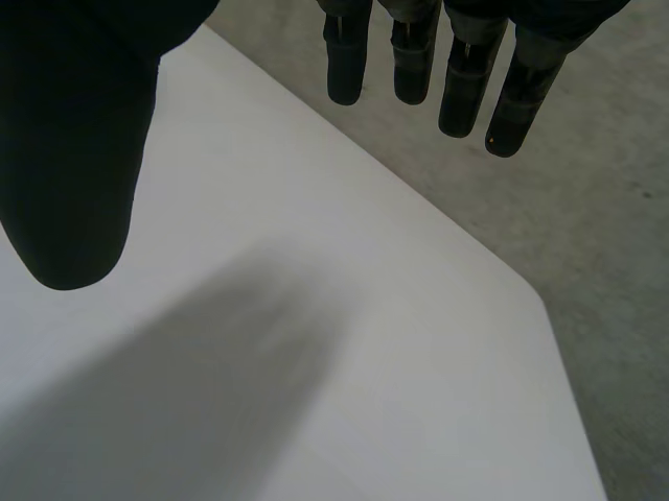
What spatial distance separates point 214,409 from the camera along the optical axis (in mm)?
202

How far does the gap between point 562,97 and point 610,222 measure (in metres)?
0.209

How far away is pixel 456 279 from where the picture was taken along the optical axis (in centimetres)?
50.6

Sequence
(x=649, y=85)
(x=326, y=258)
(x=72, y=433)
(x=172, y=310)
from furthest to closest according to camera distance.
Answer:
1. (x=649, y=85)
2. (x=326, y=258)
3. (x=172, y=310)
4. (x=72, y=433)

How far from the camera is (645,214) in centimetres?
61.6

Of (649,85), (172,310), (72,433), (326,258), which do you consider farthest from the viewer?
(649,85)

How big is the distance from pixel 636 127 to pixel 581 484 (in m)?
0.488

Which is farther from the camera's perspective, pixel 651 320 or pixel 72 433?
pixel 651 320

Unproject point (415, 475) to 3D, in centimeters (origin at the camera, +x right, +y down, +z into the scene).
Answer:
(5.1, 13.7, 24.6)

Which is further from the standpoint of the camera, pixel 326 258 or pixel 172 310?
pixel 326 258

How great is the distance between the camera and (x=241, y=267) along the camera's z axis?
0.939 ft

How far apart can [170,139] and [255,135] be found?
13.2cm

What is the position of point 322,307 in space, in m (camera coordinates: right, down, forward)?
(-0.006, 0.045, 0.305)

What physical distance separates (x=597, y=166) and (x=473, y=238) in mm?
209

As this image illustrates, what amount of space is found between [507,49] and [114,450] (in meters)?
0.651

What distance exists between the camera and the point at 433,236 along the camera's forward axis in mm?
572

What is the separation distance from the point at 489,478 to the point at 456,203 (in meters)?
0.482

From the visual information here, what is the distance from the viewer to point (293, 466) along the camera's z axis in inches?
8.06

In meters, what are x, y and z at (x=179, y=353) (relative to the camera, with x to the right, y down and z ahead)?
(-0.079, 0.055, 0.214)

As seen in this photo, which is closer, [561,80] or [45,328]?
[45,328]

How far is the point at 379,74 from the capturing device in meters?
0.649

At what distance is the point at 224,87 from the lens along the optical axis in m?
0.520

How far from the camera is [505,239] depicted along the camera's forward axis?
2.266 feet
